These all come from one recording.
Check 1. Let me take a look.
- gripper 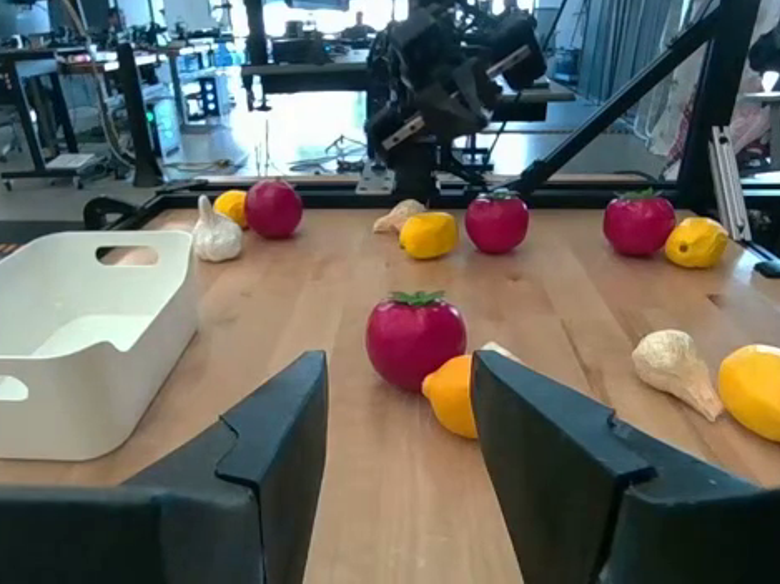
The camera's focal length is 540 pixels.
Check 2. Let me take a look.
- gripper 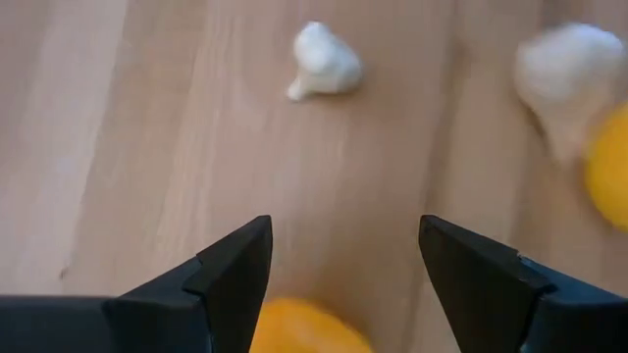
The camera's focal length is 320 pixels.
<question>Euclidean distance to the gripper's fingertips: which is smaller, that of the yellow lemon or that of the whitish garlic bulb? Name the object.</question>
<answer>the whitish garlic bulb</answer>
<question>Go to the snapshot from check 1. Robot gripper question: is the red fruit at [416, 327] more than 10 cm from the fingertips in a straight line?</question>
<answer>yes</answer>
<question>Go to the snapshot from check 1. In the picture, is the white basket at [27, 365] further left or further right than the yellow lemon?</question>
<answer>left</answer>
